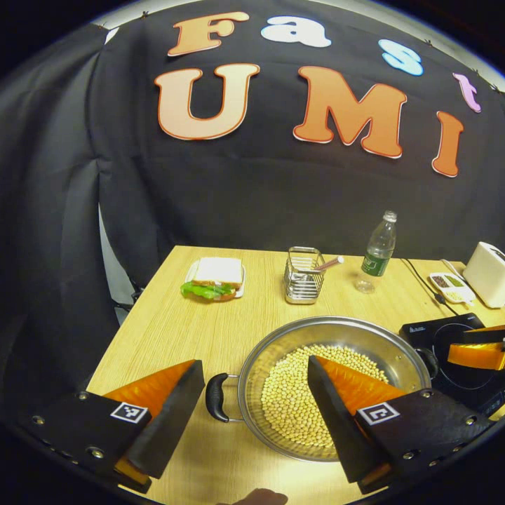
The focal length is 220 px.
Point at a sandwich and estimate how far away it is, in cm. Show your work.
Location: (216, 281)
Edge pixels: (191, 279), (243, 279)
Size in pixels = 243 - 191 = 52 px
Physical size ≈ 10.7 cm
Depth = focal length × physical size / size in pixels = 220 × 10.7 / 52 = 45.3 cm
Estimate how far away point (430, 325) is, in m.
0.318
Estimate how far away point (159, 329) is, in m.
0.364
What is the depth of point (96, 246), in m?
0.634
